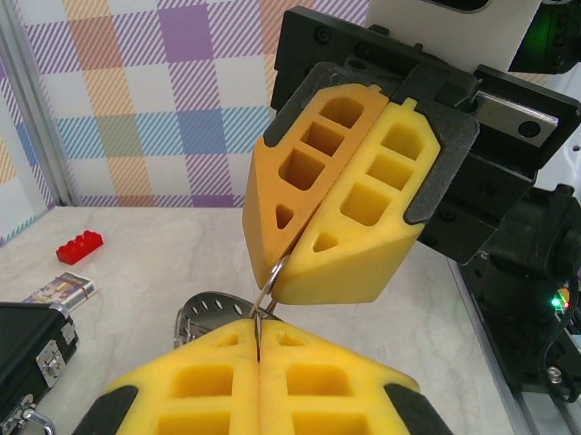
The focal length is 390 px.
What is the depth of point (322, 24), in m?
0.14
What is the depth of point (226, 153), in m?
0.76
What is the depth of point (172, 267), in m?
0.56
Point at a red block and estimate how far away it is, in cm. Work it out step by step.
Pixel: (79, 247)
Edge pixels: (59, 260), (99, 235)
Size in pixels = sqrt((99 - 59)^2 + (260 - 235)^2) = 47 px
Physical size: about 7.0 cm
Depth = focal length * physical size / size in pixels = 390 * 7.0 / 47 = 58.1 cm
